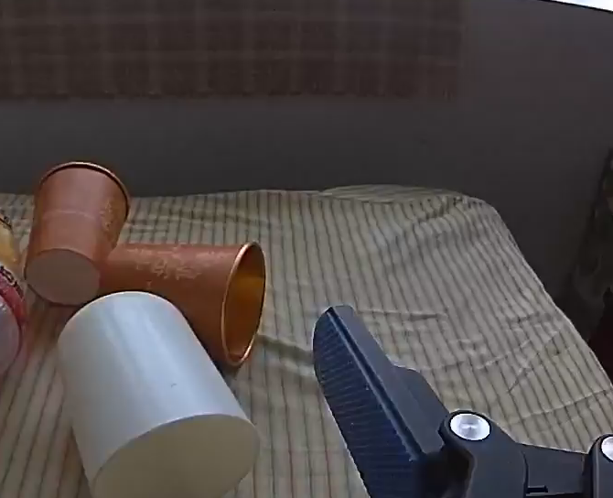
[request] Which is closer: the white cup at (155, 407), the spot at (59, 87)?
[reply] the white cup at (155, 407)
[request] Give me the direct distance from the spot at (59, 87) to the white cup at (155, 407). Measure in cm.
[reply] 42.3 cm
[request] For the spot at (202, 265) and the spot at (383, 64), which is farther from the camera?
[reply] the spot at (383, 64)
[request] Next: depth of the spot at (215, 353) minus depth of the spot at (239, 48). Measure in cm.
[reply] -23.8 cm
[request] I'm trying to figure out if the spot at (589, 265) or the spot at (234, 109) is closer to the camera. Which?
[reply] the spot at (234, 109)
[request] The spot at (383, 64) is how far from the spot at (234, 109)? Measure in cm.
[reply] 16.8 cm
